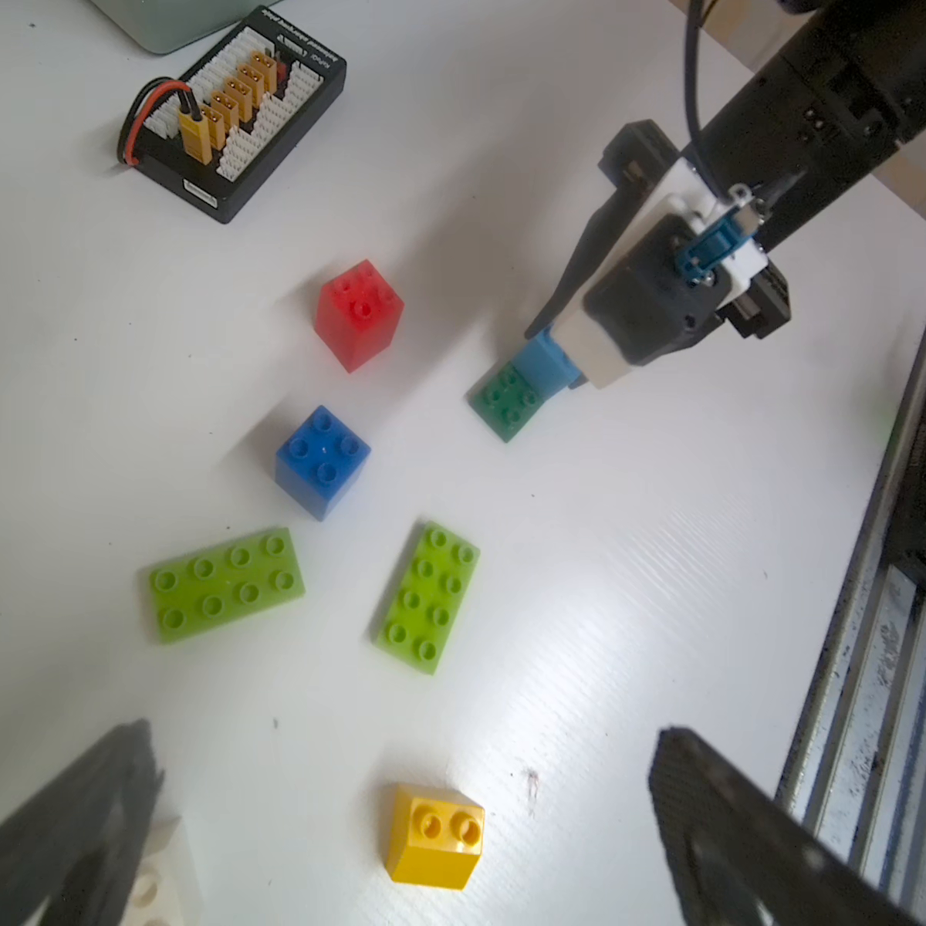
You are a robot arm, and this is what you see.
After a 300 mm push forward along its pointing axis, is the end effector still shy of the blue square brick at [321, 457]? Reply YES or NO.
NO
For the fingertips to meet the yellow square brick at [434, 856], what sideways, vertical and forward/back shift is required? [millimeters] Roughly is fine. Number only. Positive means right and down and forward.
(12, 135, 54)
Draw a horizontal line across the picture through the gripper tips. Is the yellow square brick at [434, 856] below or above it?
below
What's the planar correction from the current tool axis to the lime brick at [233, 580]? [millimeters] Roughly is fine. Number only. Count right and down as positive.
(-76, 62)
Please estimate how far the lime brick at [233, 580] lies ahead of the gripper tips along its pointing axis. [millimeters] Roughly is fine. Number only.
121
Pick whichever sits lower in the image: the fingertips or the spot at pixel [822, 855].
the spot at pixel [822, 855]
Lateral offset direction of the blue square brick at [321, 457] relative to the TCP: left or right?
left
